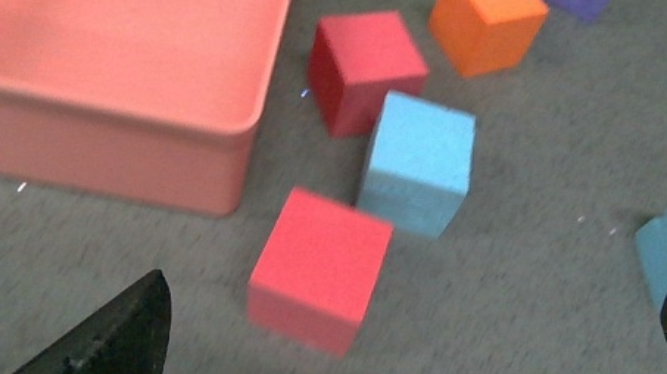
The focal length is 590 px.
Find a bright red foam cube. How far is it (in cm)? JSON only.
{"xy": [317, 271], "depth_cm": 29.6}
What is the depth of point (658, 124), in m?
0.504
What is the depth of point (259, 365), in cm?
32.1
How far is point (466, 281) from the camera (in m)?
0.377
